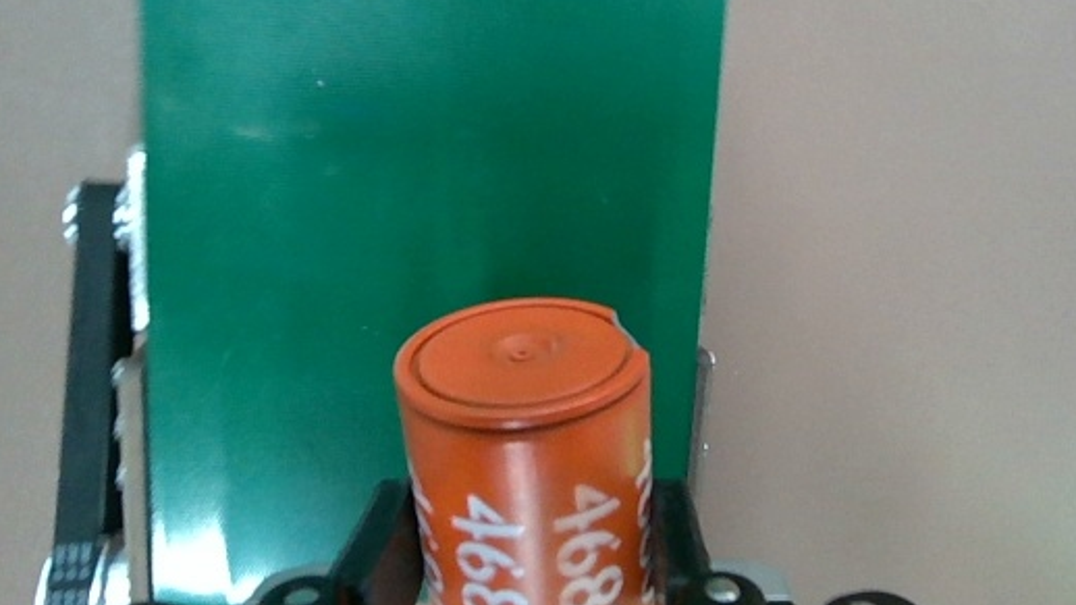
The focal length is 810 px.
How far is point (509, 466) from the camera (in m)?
0.126
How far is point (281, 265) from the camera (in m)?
0.208
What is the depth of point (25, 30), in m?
0.248
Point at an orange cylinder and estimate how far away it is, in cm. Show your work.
Position in the image: (522, 391)
Edges: (416, 508), (649, 501)
Span in the image = √((649 − 416)² + (508 − 501)²) = 233 px
Real span ≈ 4.1 cm
Distance = focal length × real span ÷ span in the image = 810 × 4.1 ÷ 233 = 14.3 cm
